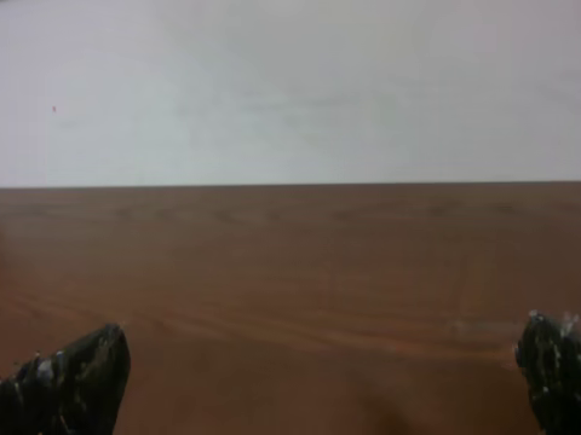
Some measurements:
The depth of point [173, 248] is five hundred sixty-six millimetres.
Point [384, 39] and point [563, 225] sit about three hundred thirty-one millimetres from each other.
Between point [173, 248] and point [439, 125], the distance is four hundred twenty-one millimetres.
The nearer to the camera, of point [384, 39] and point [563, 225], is point [563, 225].
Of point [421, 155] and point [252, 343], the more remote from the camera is point [421, 155].
